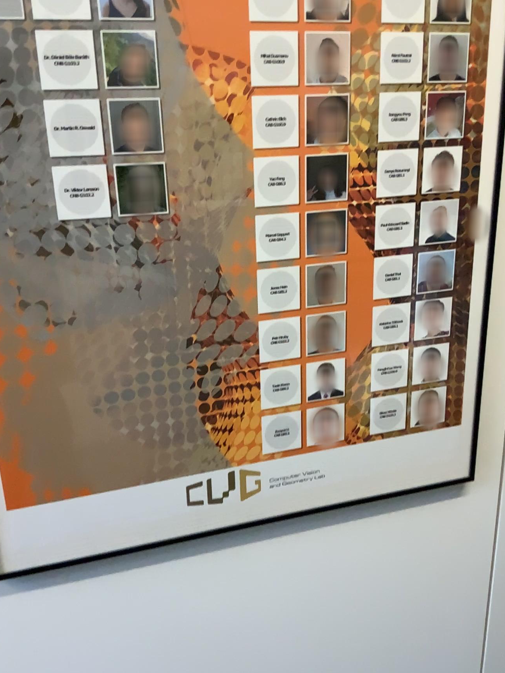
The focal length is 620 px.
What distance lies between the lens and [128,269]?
952mm

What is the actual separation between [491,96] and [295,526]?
86cm

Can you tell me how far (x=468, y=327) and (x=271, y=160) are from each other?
0.50 meters

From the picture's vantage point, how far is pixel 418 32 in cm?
97

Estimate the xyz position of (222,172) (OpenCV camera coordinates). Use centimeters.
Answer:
(-5, -25, 95)

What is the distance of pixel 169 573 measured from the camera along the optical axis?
1166 mm

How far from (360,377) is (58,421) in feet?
1.72

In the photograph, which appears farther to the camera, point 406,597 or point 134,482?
point 406,597

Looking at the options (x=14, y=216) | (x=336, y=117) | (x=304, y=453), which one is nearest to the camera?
(x=14, y=216)

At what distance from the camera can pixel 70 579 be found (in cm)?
111

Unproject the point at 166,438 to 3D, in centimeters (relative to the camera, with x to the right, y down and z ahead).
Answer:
(-14, 17, 106)

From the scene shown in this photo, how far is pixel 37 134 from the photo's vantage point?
86 centimetres

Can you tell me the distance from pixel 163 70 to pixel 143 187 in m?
0.17

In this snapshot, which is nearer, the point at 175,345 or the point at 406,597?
the point at 175,345

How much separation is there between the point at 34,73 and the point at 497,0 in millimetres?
733

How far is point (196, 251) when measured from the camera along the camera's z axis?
0.97 metres

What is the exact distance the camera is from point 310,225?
1017mm

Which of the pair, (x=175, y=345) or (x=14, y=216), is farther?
(x=175, y=345)

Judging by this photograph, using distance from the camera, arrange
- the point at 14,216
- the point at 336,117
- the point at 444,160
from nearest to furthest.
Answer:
the point at 14,216, the point at 336,117, the point at 444,160

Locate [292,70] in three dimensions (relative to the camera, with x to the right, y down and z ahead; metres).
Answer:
(0.06, -0.40, 0.93)

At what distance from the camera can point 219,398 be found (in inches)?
41.9

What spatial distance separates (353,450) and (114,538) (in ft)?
1.51

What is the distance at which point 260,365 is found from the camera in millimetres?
1067
